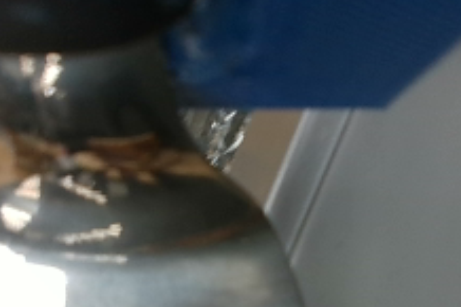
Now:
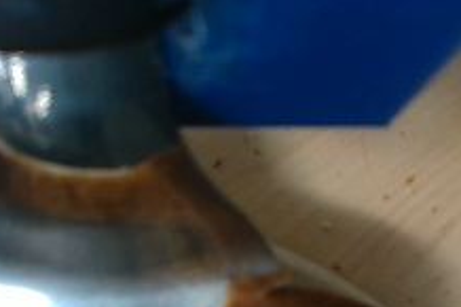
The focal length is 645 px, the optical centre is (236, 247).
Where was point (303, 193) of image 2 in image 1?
out of view
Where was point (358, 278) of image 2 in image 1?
out of view
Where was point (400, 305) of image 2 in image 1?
out of view
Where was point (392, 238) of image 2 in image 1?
out of view
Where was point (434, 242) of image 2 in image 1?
out of view
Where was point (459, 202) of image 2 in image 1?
out of view
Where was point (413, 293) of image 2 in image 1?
out of view
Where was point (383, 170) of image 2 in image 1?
out of view
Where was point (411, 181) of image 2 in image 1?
out of view
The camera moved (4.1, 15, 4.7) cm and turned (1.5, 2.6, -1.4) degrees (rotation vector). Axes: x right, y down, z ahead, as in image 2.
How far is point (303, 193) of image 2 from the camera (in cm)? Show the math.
Match in image 1: out of view, so can't triangulate
Depth by eye ≈ 11.1 cm
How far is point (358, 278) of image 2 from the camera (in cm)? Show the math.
Match in image 1: out of view, so can't triangulate
Depth by eye ≈ 11.5 cm
